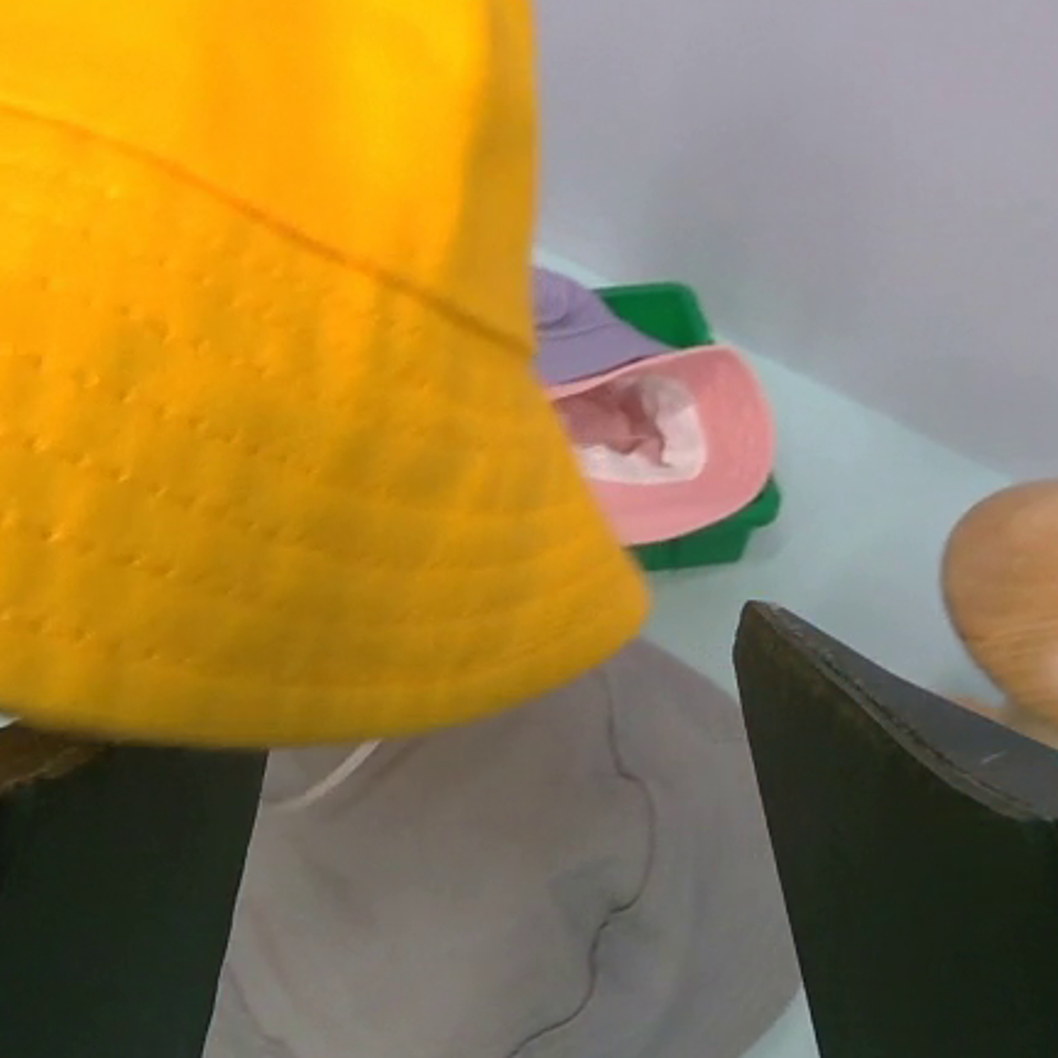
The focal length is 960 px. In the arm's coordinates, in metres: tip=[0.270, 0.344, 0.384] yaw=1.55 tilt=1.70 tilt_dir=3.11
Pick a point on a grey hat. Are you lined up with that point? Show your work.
Grey hat: pixel (527, 904)
Going straight down, the gripper lands at: (531, 940)
Offset right in the image ~ -0.001 m
Offset up in the image ~ 0.007 m
Image right, in the arm's axes = (cos(yaw), sin(yaw)) = (cos(1.55), sin(1.55)) = (0.021, 1.000)
Image up, in the arm's axes = (-sin(yaw), cos(yaw)) = (-1.000, 0.021)
Move = offset right * image right + offset up * image up = -0.001 * (0.021, 1.000) + 0.007 * (-1.000, 0.021) = (-0.007, -0.001) m
Goal = tip + move = (0.270, 0.344) + (-0.007, -0.001) = (0.263, 0.343) m
Distance to move = sqrt((-0.007)**2 + (-0.001)**2) = 0.007 m
Lined up (within 0.02 m)? 0.007 < 0.02, so yes
